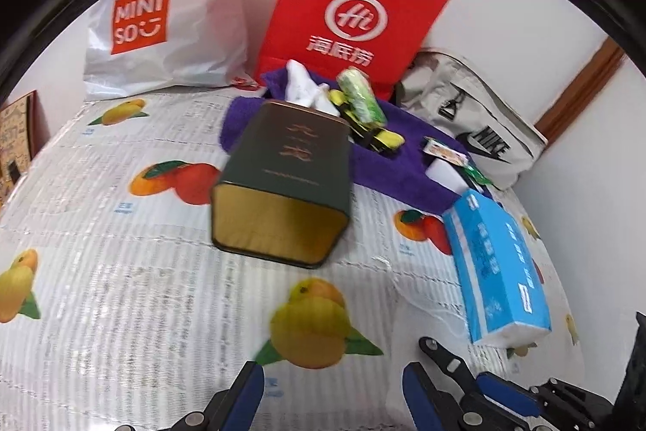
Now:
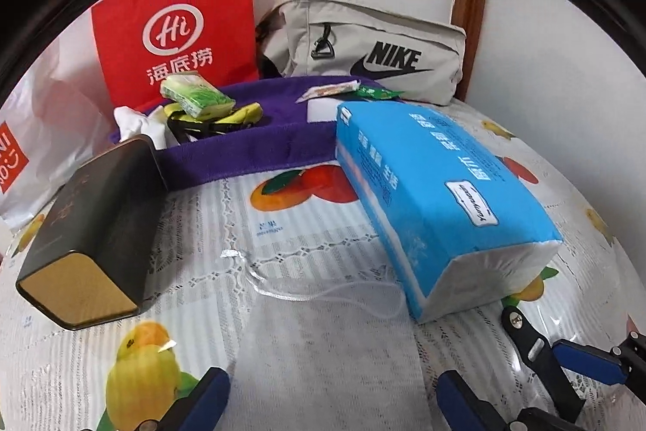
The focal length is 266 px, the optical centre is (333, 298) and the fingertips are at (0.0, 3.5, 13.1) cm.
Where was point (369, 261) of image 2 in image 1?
[454, 299]
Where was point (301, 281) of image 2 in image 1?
[424, 297]
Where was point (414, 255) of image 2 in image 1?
[491, 311]
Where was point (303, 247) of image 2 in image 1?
[425, 274]
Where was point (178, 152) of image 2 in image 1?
[357, 151]
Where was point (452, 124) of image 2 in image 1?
[522, 238]
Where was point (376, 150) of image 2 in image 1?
[491, 245]
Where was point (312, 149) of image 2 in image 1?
[435, 203]
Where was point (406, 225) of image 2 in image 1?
[493, 294]
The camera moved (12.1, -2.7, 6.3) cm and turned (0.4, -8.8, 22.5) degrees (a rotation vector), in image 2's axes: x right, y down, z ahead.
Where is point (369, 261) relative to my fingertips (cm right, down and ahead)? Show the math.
In image 1: (454, 299)
Lens distortion: too large to triangulate
Depth by eye ≈ 15.1 cm
Right of the camera = (x - centre x) * depth / focal length = (369 - 333) * 15.1 / 266 = 2.0 cm
Down from the camera = (y - centre y) * depth / focal length = (261 - 298) * 15.1 / 266 = -2.1 cm
Offset = (right, down, depth) - fingertips = (2.0, -2.1, 15.1) - (0.0, 3.5, 13.1) = (2.0, -5.6, 2.0) cm
Would the fingertips close on that exact spot? no
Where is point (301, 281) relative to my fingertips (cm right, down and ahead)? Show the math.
In image 1: (424, 297)
Lens distortion: small
Corrected for the turn = (424, 297) rotated by (-0.4, 8.8, -22.5) degrees = (464, 253)
Shift in x = 464 - 301 = 163 px
Pixels from centre = 464 - 333 = 131 px
Depth = (focal length * move right - pixels from centre * move ahead) / shift = (266 * 12.1 - 131 * 6.3) / 163 = (3218.6 - 825.3) / 163 = 2393.3 / 163 = 14.7 cm
Right of the camera = (x - centre x) * depth / focal length = (301 - 333) * 14.7 / 266 = -1.8 cm
Down from the camera = (y - centre y) * depth / focal length = (281 - 298) * 14.7 / 266 = -0.9 cm
Offset = (right, down, depth) - fingertips = (-1.8, -0.9, 14.7) - (0.0, 3.5, 13.1) = (-1.8, -4.4, 1.6) cm
Would the fingertips close on that exact spot? no
